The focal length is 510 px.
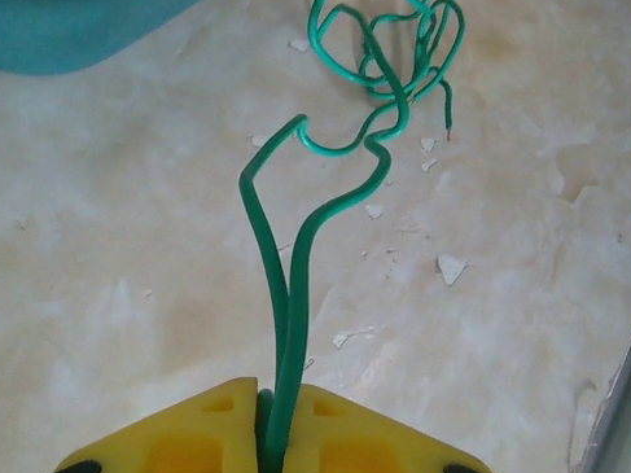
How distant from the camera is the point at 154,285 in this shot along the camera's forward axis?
0.164 meters

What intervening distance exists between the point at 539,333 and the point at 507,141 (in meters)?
0.094

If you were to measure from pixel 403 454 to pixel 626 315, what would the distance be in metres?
0.249

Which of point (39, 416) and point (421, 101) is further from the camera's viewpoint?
point (421, 101)

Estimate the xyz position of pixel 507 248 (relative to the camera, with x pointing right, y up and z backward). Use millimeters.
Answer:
(88, -5, -243)

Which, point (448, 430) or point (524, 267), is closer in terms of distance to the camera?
point (448, 430)

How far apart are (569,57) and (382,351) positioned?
0.219 m

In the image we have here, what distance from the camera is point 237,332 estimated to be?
17.3 centimetres

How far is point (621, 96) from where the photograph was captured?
0.320 meters

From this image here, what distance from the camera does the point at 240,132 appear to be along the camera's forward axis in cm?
19.3

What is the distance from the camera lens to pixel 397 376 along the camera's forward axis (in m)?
0.199

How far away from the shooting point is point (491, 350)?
224 millimetres

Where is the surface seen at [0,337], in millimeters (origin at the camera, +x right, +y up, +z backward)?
(-91, -29, -139)

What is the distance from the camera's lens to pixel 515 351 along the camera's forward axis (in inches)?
9.05

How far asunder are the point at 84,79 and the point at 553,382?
0.230 m

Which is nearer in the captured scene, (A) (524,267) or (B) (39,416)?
(B) (39,416)

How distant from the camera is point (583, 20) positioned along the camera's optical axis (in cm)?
32.3
